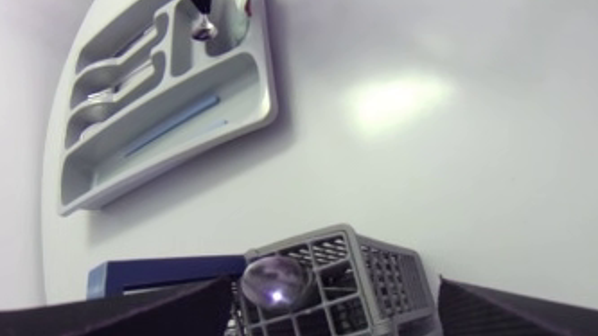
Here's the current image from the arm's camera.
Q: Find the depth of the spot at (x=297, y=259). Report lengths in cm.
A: 19.9 cm
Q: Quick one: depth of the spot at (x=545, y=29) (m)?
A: 0.267 m
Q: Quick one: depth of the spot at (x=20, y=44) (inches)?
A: 30.0 in
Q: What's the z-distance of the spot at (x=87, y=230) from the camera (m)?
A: 0.538 m
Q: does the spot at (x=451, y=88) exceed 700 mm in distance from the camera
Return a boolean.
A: False
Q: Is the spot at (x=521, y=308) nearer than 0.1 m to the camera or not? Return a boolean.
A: True
